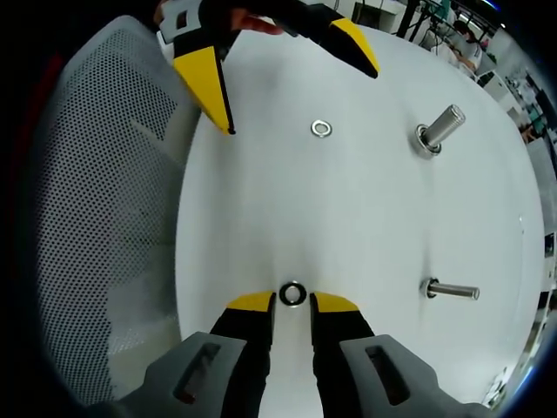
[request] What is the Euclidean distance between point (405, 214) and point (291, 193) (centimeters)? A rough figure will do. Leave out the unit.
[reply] 10
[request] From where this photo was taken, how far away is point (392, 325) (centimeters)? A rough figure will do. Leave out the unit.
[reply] 11
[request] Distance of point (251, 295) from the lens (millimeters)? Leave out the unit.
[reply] 98
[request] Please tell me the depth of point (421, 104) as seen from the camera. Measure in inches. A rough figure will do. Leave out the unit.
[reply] 6
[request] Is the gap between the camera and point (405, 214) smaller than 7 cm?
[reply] No.
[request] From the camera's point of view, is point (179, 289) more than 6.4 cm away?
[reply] Yes.
